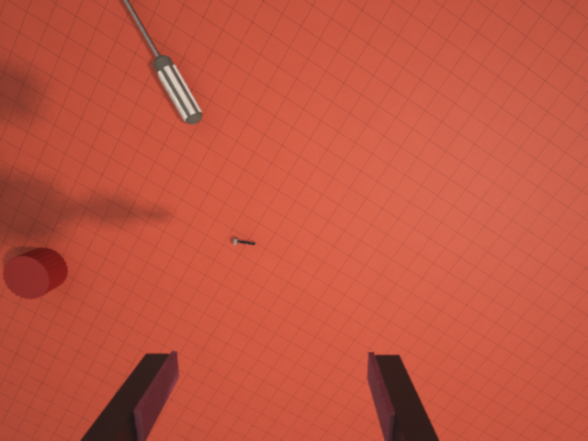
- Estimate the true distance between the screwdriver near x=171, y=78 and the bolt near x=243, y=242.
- About 5.4 in
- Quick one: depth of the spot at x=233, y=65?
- About 10.0 in
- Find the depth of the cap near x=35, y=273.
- About 10.6 in
